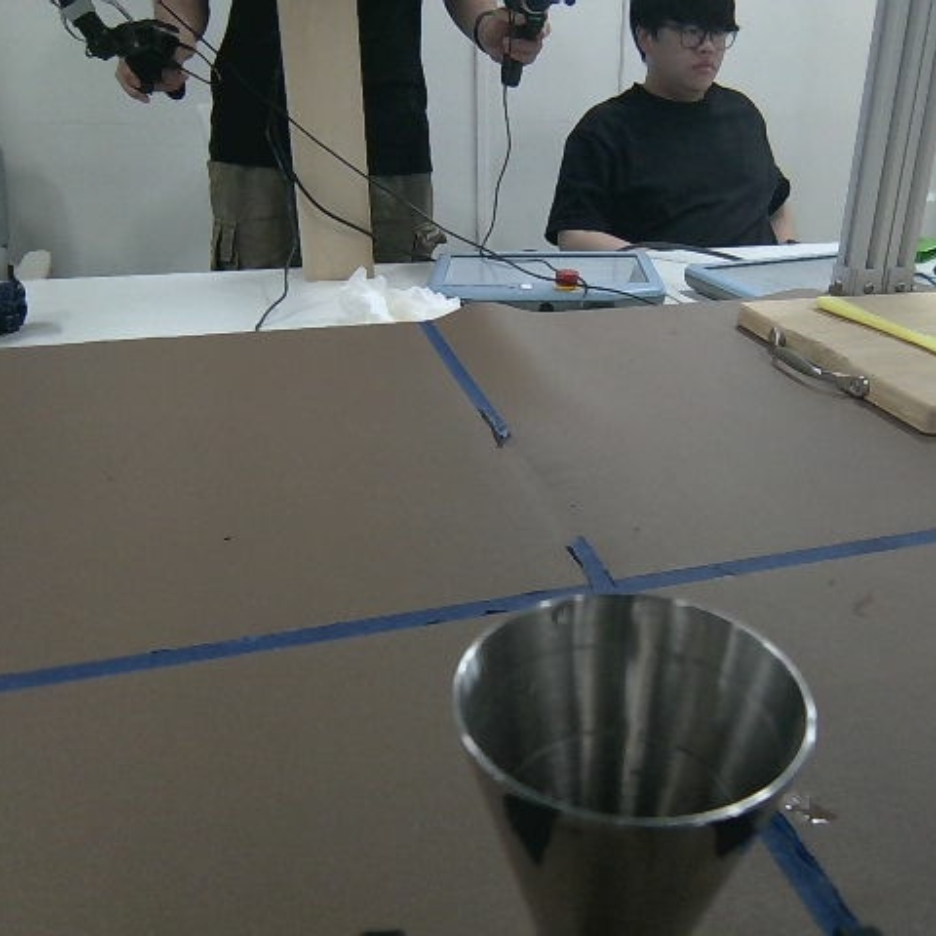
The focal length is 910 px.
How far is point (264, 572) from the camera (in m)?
0.369
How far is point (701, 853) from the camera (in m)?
0.115
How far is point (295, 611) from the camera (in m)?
0.345
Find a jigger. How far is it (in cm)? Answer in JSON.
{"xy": [640, 730], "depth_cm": 14.8}
